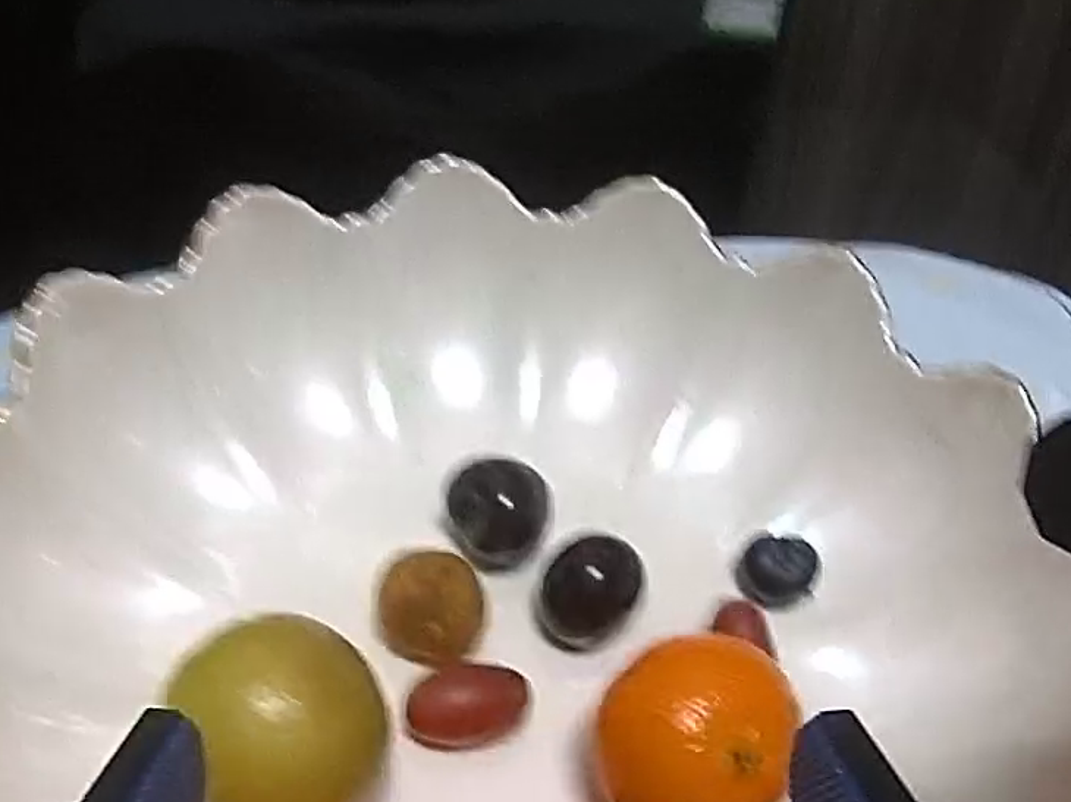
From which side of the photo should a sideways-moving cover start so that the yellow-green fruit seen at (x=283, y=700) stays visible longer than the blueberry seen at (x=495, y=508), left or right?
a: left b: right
b

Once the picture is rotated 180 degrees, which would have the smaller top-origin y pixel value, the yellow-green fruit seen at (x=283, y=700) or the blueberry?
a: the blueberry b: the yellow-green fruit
b

